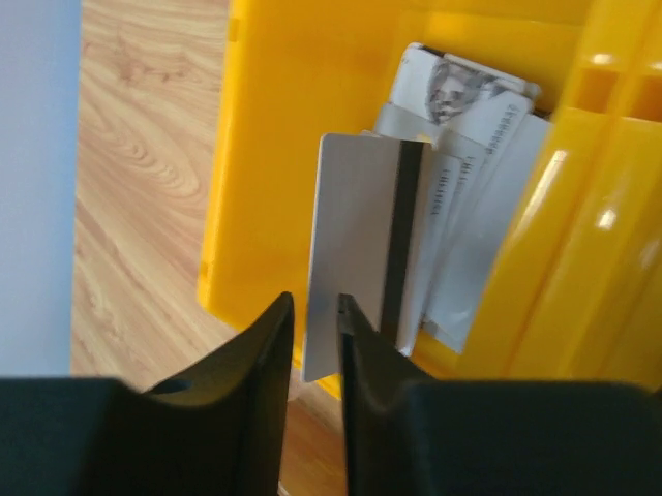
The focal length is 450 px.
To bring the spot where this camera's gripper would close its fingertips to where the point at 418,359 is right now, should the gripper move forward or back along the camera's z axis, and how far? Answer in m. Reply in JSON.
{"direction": "forward", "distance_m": 0.033}

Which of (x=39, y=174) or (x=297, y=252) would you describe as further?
(x=39, y=174)

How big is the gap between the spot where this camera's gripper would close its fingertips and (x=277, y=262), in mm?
51

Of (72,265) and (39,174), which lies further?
(72,265)

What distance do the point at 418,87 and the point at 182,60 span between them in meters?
0.21

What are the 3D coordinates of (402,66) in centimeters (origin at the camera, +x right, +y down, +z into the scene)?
(2.9, -7.2, 17.7)

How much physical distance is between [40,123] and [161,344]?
278 millimetres

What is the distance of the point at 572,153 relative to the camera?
82 millimetres

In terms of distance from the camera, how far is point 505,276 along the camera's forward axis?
0.10 metres

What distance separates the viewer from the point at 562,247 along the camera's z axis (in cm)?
8.5

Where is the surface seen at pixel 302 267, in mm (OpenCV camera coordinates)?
(-13, 9, 206)

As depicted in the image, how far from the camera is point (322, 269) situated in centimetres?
14.3

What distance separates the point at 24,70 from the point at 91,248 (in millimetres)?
187

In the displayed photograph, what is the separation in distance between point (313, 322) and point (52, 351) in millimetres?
603

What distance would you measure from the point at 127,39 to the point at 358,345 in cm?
37.4

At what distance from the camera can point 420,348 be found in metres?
0.18

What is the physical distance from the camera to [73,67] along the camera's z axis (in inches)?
18.26

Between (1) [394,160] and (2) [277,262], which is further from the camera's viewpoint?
(2) [277,262]

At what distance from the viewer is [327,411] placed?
25.2 centimetres

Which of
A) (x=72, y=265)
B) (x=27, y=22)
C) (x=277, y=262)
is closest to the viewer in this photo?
(x=277, y=262)

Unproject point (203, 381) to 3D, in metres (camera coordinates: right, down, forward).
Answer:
(-0.022, 0.023, 0.075)

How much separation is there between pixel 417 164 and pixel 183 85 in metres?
0.22

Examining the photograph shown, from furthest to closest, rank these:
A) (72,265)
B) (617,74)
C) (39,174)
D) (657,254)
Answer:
(72,265), (39,174), (657,254), (617,74)

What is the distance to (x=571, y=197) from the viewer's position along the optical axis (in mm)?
83

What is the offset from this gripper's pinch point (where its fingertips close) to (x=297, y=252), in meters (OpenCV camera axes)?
(-0.011, -0.016, 0.051)

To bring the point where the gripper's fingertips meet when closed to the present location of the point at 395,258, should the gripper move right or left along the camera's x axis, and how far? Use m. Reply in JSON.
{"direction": "right", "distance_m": 0.029}

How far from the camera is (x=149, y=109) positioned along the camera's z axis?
1.165 feet
